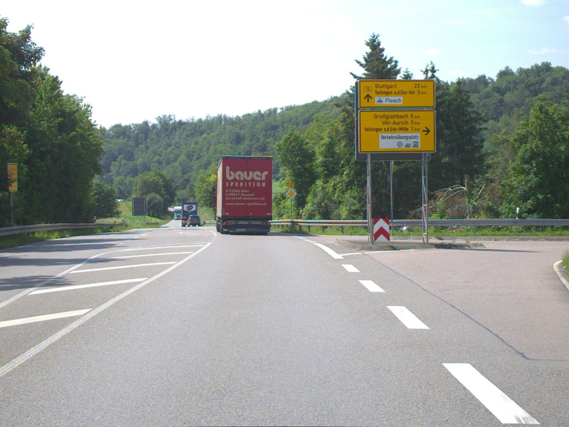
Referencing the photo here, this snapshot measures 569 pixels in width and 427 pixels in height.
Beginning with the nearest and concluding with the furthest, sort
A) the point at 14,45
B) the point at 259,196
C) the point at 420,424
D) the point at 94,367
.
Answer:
the point at 420,424, the point at 94,367, the point at 14,45, the point at 259,196

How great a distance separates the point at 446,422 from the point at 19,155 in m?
59.1

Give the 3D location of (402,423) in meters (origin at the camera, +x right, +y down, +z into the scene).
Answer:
(0.79, 1.40, 8.19)

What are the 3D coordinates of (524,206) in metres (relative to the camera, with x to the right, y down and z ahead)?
(12.94, -0.38, 65.95)

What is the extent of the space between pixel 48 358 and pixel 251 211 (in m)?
48.9

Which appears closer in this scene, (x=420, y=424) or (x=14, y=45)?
(x=420, y=424)

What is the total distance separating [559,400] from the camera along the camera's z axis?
9.24 metres

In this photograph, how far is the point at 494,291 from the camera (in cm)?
2077

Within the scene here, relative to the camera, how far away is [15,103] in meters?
53.5

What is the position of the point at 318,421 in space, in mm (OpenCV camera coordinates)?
(229, 1397, 8250)

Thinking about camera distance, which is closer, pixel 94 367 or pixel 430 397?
pixel 430 397

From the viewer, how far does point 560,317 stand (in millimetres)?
16020

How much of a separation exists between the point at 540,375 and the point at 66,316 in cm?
683

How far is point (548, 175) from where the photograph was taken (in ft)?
213

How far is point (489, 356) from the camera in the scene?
1174cm

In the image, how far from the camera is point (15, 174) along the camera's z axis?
54.6 metres

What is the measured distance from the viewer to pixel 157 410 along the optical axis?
28.4 ft

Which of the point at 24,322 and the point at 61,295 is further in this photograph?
the point at 61,295

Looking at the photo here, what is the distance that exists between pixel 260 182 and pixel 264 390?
50.9 meters

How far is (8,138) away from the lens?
54274 millimetres

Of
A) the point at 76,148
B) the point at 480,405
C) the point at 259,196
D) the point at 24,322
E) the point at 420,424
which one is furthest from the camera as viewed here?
the point at 76,148

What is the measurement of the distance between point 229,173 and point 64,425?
5224 cm

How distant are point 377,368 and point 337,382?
0.96 metres
